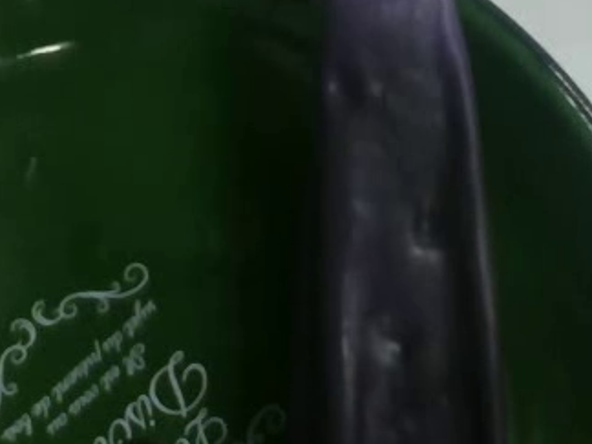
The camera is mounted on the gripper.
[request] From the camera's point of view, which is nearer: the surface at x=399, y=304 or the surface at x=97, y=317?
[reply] The surface at x=399, y=304.
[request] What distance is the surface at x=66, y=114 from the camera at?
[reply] 250 mm.
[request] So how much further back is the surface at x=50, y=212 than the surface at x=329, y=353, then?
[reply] 42 mm.
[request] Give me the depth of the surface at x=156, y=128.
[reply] 252 mm.
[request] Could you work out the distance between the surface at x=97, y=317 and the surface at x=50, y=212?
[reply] 26 mm.
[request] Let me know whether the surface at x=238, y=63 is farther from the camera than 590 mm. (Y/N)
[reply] N.
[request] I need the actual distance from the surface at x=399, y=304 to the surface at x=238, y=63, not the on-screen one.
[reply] 77 mm.
